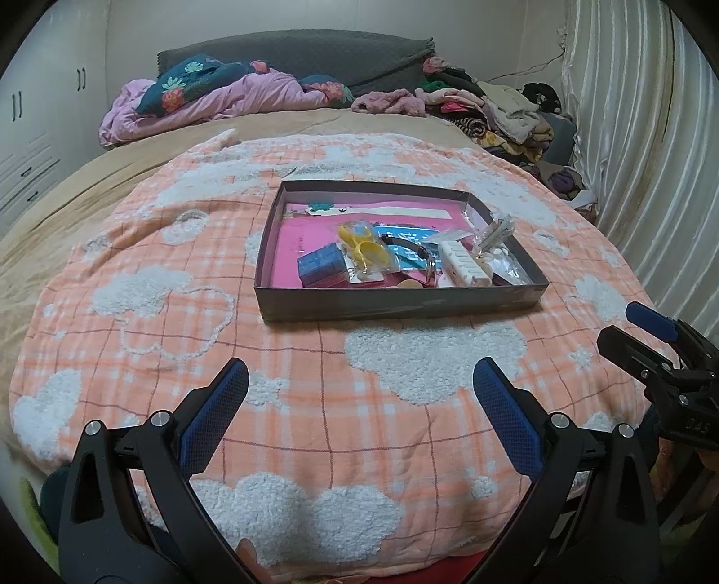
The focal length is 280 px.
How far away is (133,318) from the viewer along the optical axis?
212 millimetres

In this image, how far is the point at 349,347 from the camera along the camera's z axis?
228mm

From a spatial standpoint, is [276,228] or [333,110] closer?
[276,228]

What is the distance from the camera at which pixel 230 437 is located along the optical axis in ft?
0.530

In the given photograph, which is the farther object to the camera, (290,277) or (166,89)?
(166,89)

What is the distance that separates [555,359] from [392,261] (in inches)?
8.15

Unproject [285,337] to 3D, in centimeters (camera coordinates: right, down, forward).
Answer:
(-6.2, 4.3, 22.6)

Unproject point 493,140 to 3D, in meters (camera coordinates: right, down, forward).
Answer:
(0.859, -0.929, 1.444)

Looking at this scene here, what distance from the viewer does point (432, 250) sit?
1.059 ft

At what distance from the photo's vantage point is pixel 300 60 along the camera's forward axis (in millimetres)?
1469

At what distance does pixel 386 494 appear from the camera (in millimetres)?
149

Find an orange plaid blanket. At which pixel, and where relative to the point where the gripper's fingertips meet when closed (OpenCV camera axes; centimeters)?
(315, 404), offset (-3.2, 5.2, 5.8)

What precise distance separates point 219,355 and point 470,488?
0.739 feet

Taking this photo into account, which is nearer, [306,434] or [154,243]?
[306,434]

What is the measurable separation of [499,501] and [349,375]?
6.59 inches

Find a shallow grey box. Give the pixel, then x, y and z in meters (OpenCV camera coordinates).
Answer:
(400, 306), at (0.036, 0.017, 0.239)

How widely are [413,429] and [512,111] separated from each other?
6.324 ft

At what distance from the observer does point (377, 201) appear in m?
0.408

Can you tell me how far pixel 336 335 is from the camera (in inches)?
9.21
